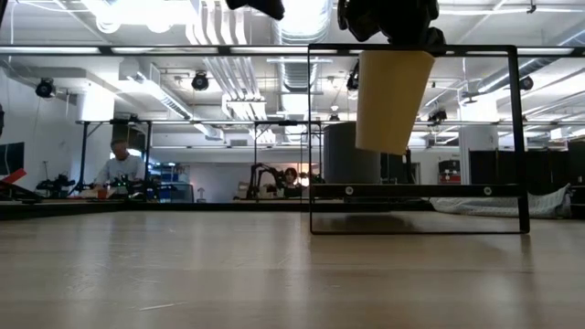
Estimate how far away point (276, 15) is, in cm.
42.0
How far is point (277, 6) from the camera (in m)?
0.401
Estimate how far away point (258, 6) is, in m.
0.424
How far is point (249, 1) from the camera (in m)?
0.421
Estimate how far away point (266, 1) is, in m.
0.397
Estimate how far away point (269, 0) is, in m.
0.395
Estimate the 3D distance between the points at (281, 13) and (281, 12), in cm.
0.1
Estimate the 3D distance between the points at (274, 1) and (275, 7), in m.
0.008
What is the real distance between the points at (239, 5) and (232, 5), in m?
0.028
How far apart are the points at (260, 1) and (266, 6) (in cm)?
1.2
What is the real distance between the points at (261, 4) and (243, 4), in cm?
9.0
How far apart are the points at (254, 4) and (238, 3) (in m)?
0.086
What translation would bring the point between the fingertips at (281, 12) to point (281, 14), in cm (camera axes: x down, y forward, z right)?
-0.1, 0.7, 0.0
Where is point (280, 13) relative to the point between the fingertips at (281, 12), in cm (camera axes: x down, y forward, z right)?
-0.2, 0.7, -0.2
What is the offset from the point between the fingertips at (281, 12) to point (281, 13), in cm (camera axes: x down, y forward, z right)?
-0.2, 0.7, 0.0
